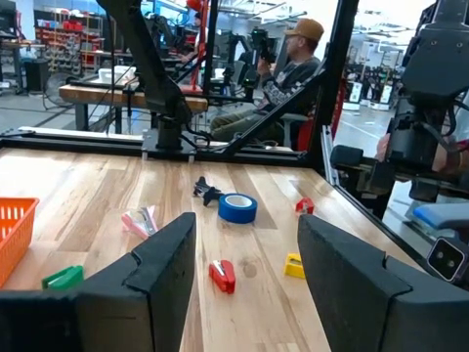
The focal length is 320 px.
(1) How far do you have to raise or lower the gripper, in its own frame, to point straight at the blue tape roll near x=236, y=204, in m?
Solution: down by 0.164 m
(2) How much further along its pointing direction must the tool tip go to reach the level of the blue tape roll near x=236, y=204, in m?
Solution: 0.383 m
